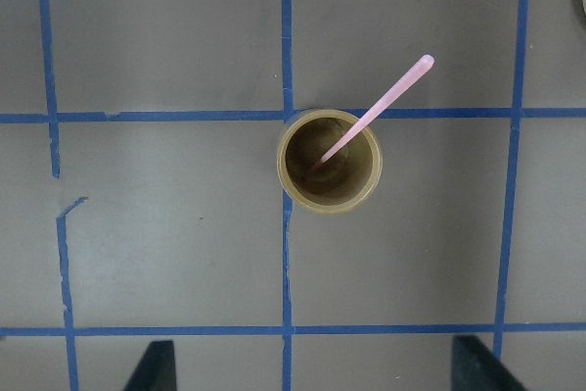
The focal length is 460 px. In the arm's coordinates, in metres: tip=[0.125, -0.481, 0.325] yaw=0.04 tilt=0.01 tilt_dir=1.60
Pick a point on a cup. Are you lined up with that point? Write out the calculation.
Cup: at (338, 187)
Going straight down, the gripper lands at: (289, 207)
Gap right in the image ≈ 0.046 m
Gap up in the image ≈ 0.026 m
Image right, in the arm's axes = (cos(yaw), sin(yaw)) = (cos(0.04), sin(0.04)) = (0.999, 0.040)
Image up, in the arm's axes = (-sin(yaw), cos(yaw)) = (-0.040, 0.999)
Move = gap right × image right + gap up × image up = 0.046 × (0.999, 0.040) + 0.026 × (-0.040, 0.999) = (0.045, 0.028) m
Target = tip + move = (0.125, -0.481) + (0.045, 0.028) = (0.170, -0.453) m
Length of the move = √(0.045² + 0.028²) = 0.053 m
Lined up (within 0.02 m)? 0.053 ≥ 0.02, so no
